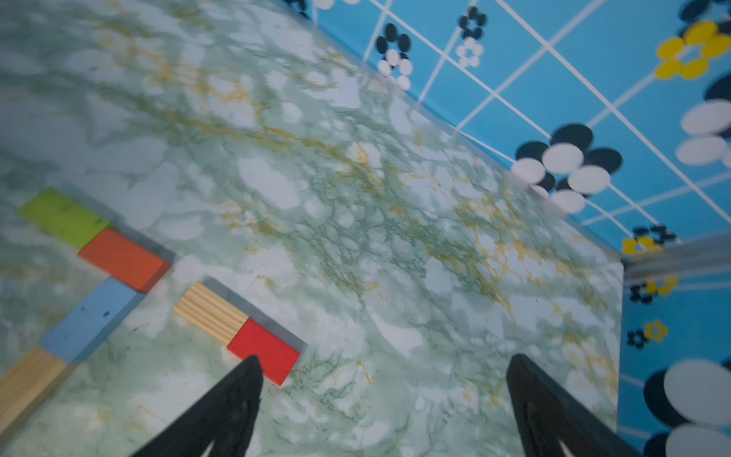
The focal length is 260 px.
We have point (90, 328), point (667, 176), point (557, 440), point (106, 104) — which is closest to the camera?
point (557, 440)

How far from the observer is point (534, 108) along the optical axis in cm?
38.7

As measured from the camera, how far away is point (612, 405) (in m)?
0.35

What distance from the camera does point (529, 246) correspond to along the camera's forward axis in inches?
16.11

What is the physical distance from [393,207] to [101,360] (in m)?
0.32

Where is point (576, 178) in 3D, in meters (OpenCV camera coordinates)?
(0.330, -0.071, 0.428)

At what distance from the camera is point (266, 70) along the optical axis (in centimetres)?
36.8

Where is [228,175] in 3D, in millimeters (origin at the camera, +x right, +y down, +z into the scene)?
(-177, -53, 299)

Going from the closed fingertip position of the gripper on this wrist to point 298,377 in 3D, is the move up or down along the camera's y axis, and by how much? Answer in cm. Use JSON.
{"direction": "down", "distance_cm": 9.3}

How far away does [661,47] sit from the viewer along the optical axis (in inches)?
11.38

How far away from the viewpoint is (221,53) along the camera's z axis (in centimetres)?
35.4

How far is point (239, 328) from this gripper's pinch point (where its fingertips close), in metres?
0.20

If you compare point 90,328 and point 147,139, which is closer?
point 90,328

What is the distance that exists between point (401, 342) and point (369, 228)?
0.440 ft

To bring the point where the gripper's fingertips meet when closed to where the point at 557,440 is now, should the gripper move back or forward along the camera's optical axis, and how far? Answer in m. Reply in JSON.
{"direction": "back", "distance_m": 0.022}

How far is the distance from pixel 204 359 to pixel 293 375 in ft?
0.27

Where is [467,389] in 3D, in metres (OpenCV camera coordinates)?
(0.103, 0.182, 0.301)

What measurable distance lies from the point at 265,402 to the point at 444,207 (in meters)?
0.31

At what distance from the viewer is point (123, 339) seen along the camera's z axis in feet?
0.73

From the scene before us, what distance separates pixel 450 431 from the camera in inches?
11.04

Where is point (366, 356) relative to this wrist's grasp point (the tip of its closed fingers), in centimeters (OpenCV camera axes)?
(-1.5, 8.5, 18.5)

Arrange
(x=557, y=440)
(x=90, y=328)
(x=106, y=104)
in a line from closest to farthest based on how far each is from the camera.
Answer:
(x=557, y=440) → (x=90, y=328) → (x=106, y=104)

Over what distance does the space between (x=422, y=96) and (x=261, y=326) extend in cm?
41.2

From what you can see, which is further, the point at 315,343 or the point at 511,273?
the point at 511,273

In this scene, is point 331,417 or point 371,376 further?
point 371,376

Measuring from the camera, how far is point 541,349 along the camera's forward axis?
1.150 feet

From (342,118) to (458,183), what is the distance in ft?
0.66
